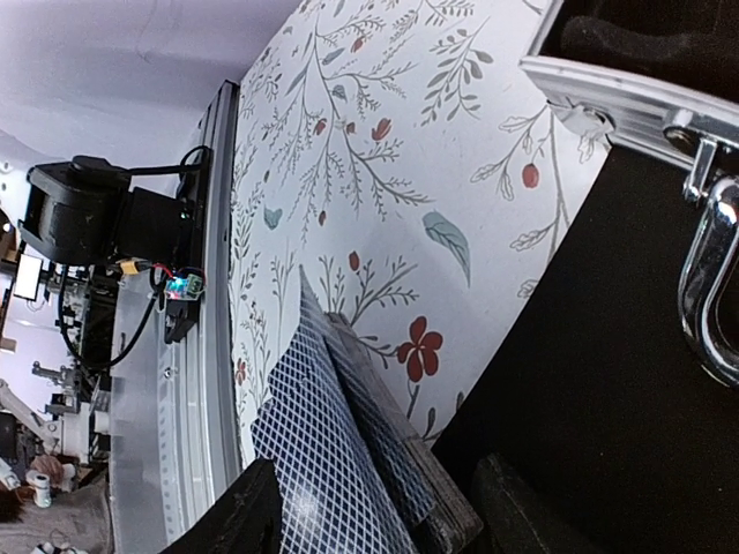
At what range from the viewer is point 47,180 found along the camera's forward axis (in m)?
0.23

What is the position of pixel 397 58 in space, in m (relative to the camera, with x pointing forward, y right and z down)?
(0.171, 0.013, -0.105)

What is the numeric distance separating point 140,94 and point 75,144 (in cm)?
15.4

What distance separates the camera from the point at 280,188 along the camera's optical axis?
22.5 centimetres

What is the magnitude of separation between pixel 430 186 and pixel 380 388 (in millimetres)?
71

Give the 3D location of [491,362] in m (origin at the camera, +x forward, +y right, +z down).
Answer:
(0.101, 0.032, 0.024)

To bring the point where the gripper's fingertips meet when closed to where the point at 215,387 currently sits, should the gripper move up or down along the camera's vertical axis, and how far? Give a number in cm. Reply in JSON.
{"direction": "down", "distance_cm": 2.0}

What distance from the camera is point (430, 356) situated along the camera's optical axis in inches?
4.71

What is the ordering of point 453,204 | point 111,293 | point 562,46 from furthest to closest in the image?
point 111,293 > point 453,204 > point 562,46

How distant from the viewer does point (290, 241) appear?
0.657 feet

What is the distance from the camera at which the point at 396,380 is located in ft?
0.42

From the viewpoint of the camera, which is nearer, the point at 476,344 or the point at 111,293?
the point at 476,344

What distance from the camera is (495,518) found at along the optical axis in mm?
74

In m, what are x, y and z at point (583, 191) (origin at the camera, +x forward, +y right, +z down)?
(0.094, 0.057, -0.023)

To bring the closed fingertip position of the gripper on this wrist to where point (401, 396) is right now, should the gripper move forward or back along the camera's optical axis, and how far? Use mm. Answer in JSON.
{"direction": "forward", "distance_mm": 30}

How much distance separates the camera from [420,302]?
12.8 centimetres

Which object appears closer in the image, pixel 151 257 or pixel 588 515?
pixel 588 515

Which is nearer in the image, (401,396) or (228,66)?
(401,396)

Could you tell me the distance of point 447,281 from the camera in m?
0.12

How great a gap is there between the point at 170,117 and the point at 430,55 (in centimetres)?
44.7

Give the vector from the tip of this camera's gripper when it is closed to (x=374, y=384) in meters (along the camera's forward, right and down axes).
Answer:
(0.028, 0.000, -0.018)

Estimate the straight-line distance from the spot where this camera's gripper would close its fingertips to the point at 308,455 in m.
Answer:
0.03

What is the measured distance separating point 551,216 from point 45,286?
3.72m

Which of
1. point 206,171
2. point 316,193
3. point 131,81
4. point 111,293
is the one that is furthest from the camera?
point 111,293

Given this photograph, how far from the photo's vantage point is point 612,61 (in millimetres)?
60

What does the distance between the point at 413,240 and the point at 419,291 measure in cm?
1.9
